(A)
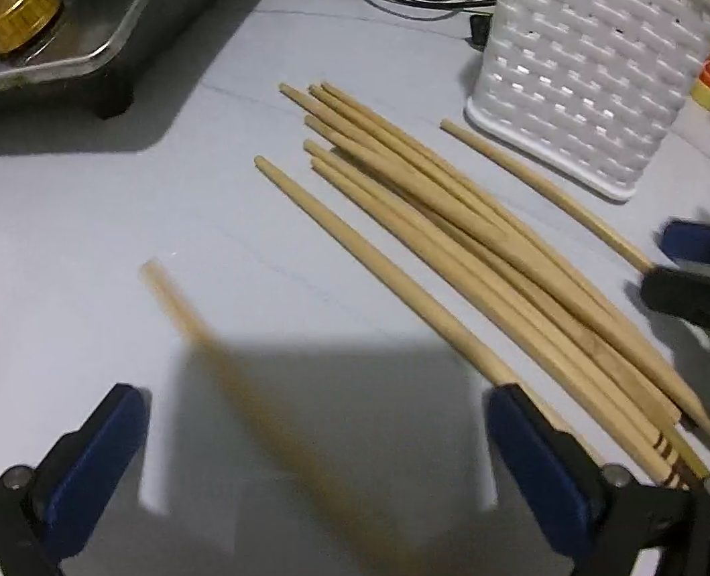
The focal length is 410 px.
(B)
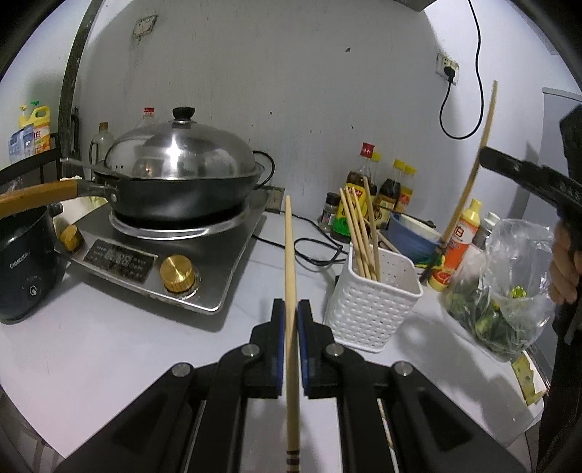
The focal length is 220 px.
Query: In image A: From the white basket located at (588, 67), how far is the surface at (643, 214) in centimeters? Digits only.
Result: 8.8
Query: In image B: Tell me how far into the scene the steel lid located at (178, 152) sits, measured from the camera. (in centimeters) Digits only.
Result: 26.4
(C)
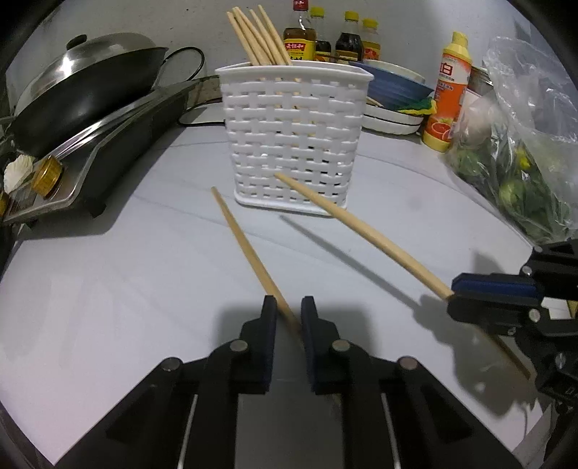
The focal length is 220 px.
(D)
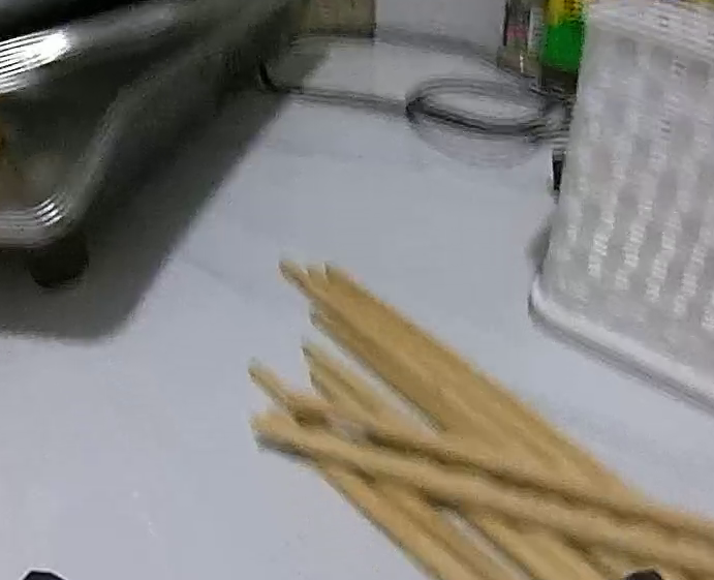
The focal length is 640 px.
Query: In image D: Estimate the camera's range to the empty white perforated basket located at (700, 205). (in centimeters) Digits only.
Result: 16.9
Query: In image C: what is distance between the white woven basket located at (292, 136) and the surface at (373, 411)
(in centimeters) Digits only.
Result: 14.7
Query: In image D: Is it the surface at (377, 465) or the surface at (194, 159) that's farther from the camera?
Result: surface at (194, 159)
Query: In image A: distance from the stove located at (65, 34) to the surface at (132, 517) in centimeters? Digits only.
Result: 17.7
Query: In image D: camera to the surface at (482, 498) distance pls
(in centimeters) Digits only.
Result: 16.1
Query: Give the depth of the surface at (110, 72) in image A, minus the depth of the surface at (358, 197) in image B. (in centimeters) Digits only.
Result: -36.7
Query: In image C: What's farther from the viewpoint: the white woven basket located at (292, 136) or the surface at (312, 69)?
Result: white woven basket located at (292, 136)
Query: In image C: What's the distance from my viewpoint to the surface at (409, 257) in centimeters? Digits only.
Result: 10.1
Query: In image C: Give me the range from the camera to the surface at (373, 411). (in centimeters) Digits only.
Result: 4.5
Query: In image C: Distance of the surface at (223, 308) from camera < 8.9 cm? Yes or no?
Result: No.
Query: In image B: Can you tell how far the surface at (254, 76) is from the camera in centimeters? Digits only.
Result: 48.3
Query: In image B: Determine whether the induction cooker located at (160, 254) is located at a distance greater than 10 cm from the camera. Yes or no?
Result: Yes.
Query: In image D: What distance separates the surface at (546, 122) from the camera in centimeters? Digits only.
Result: 39.5
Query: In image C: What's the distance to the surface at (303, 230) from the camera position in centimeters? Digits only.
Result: 17.4
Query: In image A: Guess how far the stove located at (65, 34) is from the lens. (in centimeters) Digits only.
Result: 10.9
